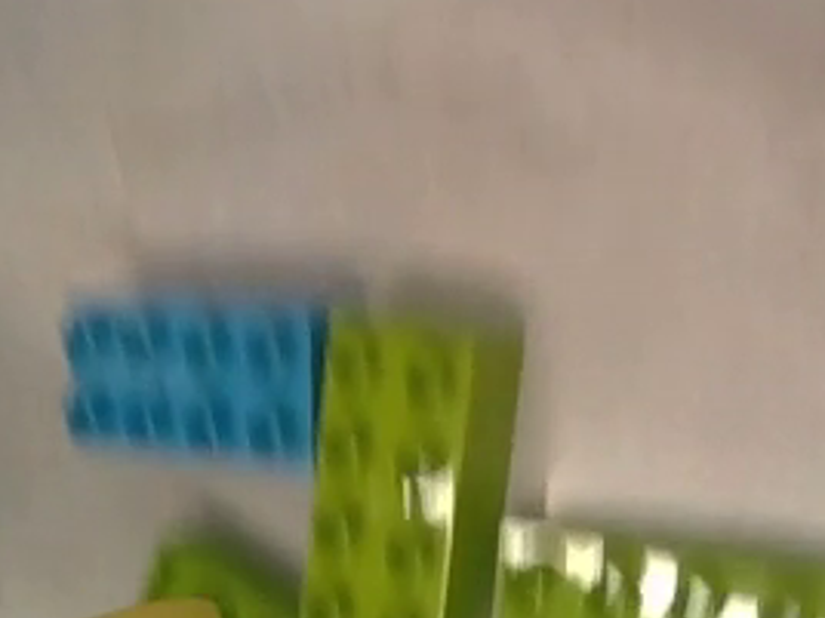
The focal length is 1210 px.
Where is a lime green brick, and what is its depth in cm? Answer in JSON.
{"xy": [414, 447], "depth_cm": 21.7}
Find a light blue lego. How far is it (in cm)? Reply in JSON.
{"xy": [183, 376], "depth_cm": 24.1}
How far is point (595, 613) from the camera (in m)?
0.212
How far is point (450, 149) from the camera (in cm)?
23.5
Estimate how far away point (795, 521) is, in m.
0.208
